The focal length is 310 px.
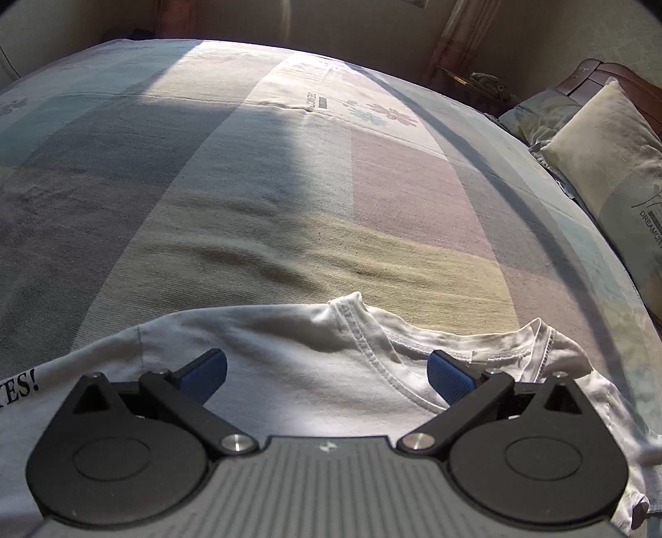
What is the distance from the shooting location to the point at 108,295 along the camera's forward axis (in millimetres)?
169

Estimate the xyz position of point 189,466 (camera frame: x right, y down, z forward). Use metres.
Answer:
(-0.027, 0.037, 0.048)

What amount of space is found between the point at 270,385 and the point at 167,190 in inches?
7.78

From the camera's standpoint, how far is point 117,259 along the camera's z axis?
0.19 m

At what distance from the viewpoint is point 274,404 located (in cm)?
16.3

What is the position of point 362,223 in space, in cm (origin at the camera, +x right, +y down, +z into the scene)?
(3.3, -5.2, 28.5)

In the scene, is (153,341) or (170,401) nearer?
(170,401)

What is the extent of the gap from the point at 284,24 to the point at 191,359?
2171 millimetres

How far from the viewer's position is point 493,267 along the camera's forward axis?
0.30 m

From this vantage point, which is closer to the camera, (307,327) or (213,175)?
(307,327)

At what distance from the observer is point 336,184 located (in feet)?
1.03

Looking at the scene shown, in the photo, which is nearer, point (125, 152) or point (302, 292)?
point (302, 292)

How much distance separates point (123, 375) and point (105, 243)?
11.3 centimetres

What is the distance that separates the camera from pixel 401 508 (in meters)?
0.04

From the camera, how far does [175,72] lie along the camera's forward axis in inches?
19.39

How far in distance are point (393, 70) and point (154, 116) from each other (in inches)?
76.87

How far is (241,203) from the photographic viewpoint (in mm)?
257

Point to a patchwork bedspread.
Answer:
[289,186]
